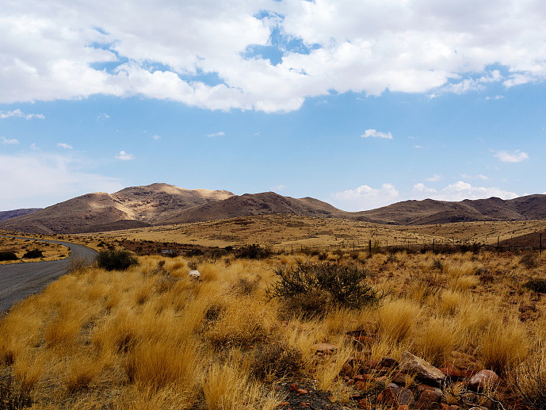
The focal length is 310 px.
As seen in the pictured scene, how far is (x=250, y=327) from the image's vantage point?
540cm

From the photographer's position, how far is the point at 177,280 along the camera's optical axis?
1134 cm

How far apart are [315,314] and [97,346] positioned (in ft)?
13.6

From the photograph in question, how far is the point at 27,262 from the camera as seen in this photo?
85.6ft

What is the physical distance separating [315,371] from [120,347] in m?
3.25

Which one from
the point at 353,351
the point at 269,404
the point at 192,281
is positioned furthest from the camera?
the point at 192,281

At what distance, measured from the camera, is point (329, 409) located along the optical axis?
3.30m

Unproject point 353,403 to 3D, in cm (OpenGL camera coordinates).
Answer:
(92, -226, -343)

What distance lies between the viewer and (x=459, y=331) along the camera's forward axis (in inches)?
210

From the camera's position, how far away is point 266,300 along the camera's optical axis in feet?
26.9

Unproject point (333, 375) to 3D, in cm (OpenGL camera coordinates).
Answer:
(75, -213, -377)

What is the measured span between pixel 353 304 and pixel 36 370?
597 centimetres

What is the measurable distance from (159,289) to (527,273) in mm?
14114

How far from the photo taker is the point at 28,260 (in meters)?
29.7

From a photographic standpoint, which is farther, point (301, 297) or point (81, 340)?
point (301, 297)

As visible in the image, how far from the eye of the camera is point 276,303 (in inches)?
308

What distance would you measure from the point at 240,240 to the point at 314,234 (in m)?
17.2

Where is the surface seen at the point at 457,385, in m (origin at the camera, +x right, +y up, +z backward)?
(2.18, -2.13, -3.52)

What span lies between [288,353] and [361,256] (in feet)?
59.7

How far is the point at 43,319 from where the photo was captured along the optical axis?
6.67m

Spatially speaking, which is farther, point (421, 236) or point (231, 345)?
point (421, 236)

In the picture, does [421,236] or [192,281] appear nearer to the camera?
[192,281]

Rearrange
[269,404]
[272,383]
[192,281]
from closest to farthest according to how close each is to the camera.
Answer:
1. [269,404]
2. [272,383]
3. [192,281]
